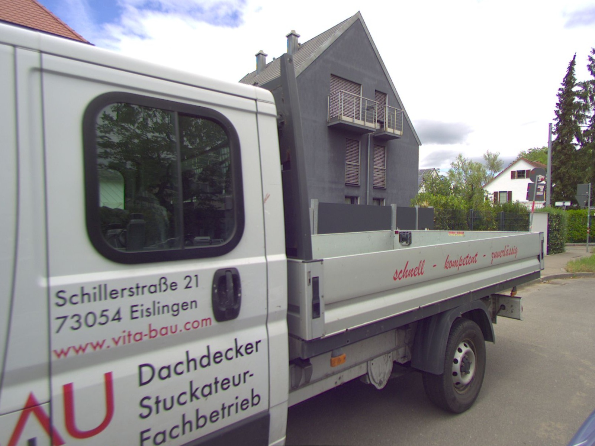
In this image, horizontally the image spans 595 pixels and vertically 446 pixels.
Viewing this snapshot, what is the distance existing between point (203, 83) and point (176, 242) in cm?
210

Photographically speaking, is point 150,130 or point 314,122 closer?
point 150,130

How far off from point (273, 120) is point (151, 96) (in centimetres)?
59

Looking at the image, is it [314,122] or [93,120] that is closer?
[93,120]

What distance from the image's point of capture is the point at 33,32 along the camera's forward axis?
128cm

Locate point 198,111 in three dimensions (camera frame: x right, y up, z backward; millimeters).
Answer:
(-413, 447, -1561)

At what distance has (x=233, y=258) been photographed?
392 centimetres

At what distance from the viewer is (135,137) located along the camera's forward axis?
5.31ft

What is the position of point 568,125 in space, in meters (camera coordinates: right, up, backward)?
(21.74, 7.52, -28.49)

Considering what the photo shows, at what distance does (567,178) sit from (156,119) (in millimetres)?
34968

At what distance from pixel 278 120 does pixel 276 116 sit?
0.12 m

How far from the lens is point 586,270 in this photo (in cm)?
1038

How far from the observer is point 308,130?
1.95 metres

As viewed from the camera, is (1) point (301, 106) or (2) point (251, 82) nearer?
(2) point (251, 82)

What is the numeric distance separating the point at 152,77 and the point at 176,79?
10cm

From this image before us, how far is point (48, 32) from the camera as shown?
1.29m

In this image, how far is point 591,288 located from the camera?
8252 mm

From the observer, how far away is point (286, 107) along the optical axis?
203 centimetres

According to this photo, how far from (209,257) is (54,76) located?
7.97 ft

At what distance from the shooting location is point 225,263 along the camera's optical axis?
386 cm

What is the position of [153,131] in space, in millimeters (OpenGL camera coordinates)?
(-600, 371, -1573)

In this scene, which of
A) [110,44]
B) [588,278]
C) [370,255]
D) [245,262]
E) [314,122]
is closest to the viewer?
[110,44]

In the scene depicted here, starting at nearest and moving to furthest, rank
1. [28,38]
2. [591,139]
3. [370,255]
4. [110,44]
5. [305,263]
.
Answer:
[28,38], [110,44], [305,263], [370,255], [591,139]
